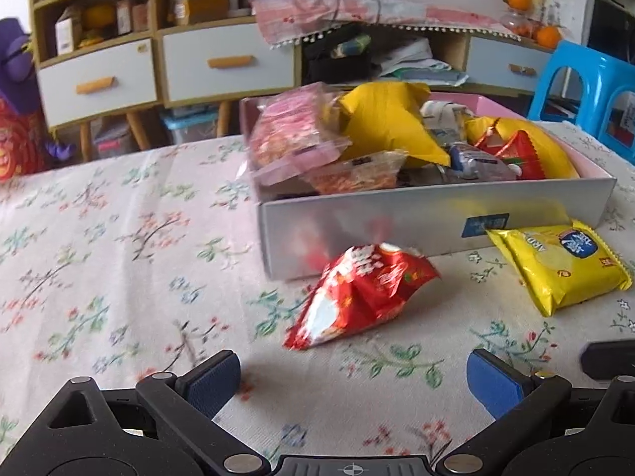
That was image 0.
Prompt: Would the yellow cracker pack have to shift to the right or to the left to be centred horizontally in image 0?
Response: left

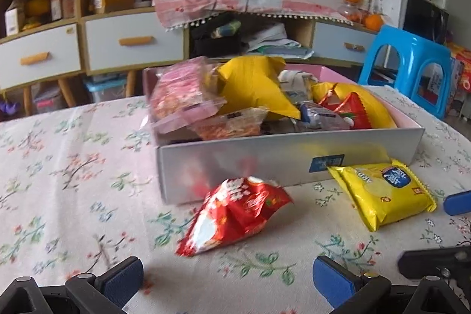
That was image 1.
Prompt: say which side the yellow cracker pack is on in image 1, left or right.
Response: right

